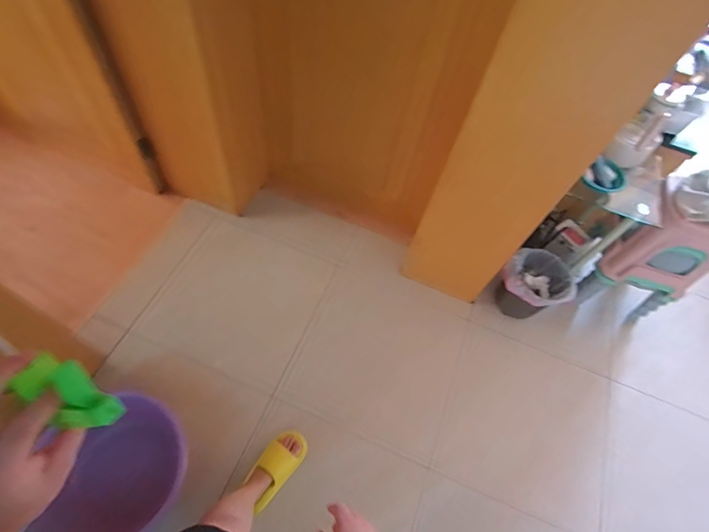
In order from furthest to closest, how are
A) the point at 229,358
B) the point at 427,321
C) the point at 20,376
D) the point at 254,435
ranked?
1. the point at 427,321
2. the point at 229,358
3. the point at 254,435
4. the point at 20,376

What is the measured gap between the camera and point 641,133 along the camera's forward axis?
1356 millimetres

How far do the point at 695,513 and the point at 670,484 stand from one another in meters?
0.110

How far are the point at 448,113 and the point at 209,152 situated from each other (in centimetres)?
115.0

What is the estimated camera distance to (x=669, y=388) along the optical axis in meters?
1.661

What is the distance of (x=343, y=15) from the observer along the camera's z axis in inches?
50.19

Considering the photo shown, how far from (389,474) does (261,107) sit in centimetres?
153.7

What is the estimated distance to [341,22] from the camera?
1.299 metres

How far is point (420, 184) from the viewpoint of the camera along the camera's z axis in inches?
62.19

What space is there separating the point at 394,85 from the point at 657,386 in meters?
1.637

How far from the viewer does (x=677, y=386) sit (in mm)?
1656

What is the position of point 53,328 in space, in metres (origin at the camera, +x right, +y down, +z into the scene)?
(-1.133, 0.234, 1.495)

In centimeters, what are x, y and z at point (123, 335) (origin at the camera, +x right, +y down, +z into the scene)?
(-90.8, 27.1, 156.0)

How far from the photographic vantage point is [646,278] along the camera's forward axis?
60.86 inches

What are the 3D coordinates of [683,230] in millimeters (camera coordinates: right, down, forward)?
(1129, -120, 1362)

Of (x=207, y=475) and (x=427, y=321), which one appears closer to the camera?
(x=207, y=475)

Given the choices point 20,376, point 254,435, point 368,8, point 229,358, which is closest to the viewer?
point 20,376

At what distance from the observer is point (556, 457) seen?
1454 millimetres

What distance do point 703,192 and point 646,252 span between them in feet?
0.837

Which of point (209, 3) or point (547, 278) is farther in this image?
point (547, 278)

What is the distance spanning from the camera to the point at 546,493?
1.384m

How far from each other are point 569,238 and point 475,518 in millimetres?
1219

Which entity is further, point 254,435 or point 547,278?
point 547,278
